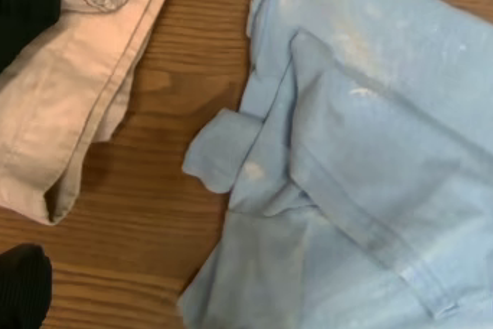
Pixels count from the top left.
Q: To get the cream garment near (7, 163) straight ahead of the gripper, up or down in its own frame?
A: down
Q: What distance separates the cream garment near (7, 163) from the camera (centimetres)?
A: 22
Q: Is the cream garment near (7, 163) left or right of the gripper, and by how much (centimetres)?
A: left 13
